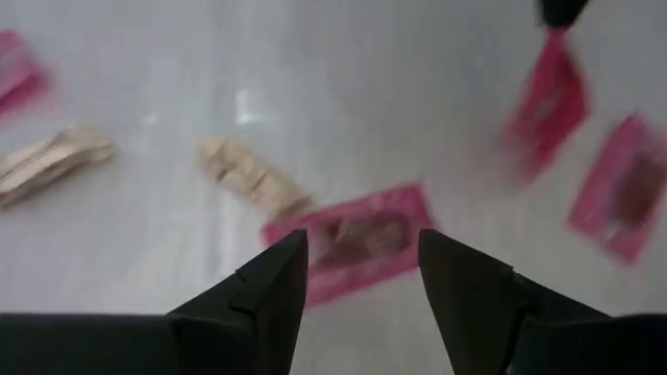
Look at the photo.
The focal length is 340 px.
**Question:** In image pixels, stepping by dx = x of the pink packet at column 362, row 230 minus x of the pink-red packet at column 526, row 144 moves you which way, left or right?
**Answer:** left

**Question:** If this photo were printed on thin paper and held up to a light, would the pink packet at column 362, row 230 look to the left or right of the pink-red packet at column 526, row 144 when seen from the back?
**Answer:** right

